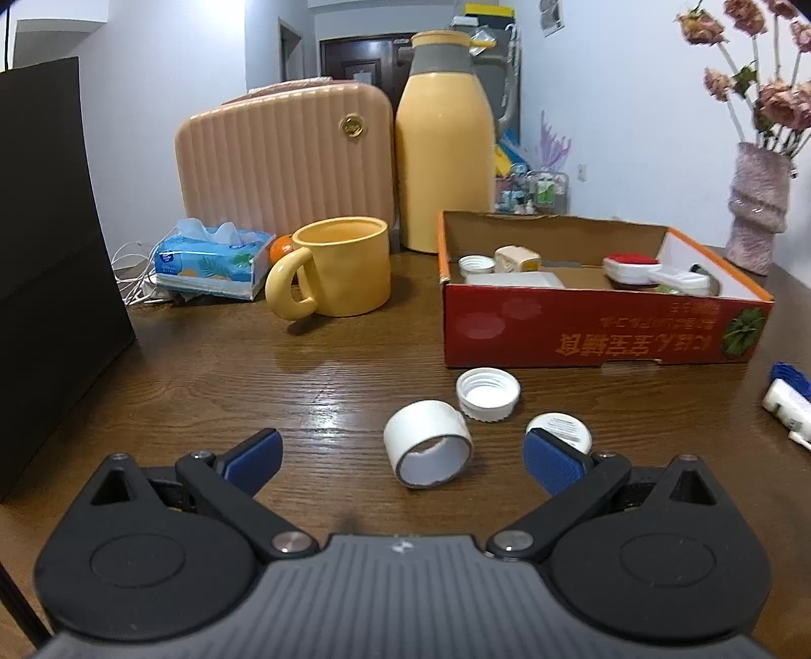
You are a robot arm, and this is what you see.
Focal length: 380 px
Between the red cardboard box near [584, 323] and the white tape roll near [415, 433], the one lying at greater depth is the red cardboard box.
From where the picture was taken, the ribbed suitcase near [277, 163] is about forty-three centimetres away.
The straight-line distance between the tissue pack near [187, 264] and the red cardboard box near [584, 323] is forty centimetres.
